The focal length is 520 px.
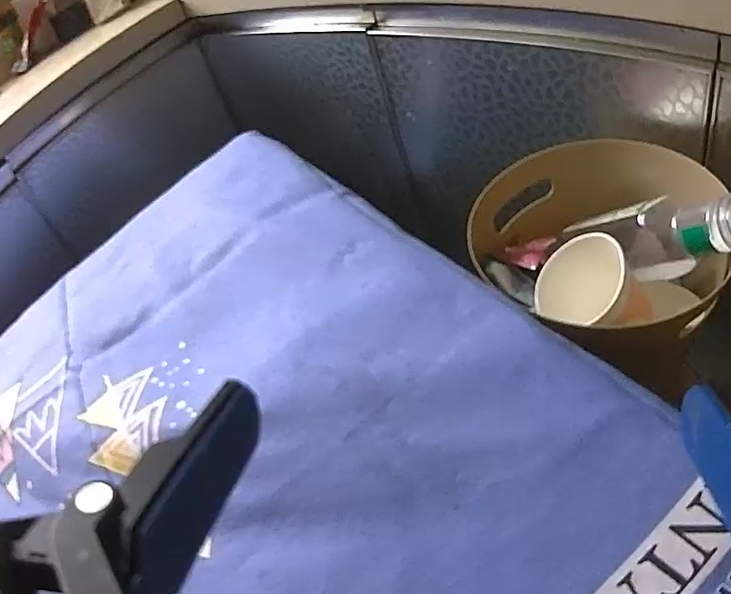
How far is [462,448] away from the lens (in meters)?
0.245

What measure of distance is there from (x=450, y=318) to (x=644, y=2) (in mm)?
291

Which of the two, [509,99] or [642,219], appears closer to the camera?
[642,219]

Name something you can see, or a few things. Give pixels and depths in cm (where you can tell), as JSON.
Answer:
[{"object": "dark cabinet doors", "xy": [545, 89], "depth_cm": 46.0}, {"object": "paper cup", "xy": [579, 278], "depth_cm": 34.2}, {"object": "clear plastic bottle", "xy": [713, 223]}, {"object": "blue cloth", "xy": [376, 391], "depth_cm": 27.4}, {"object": "tan bin", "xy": [520, 190], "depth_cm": 45.0}]

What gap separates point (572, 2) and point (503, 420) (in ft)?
1.118

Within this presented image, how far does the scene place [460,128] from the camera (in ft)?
1.881

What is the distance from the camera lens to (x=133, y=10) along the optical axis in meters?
0.775

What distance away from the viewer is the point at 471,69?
50.0cm

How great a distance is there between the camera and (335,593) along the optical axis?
224 mm

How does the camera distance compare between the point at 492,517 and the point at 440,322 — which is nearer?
the point at 492,517

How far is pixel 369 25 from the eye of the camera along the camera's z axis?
547 millimetres

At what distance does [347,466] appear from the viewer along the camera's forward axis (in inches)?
10.14

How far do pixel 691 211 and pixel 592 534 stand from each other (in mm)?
245

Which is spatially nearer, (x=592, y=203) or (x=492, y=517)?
(x=492, y=517)

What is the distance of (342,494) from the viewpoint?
25.1cm

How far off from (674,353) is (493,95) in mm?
324

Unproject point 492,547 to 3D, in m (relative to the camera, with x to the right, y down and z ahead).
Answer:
(0.053, 0.118, 0.217)

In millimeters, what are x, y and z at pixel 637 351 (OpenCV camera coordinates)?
(185, 40, 322)
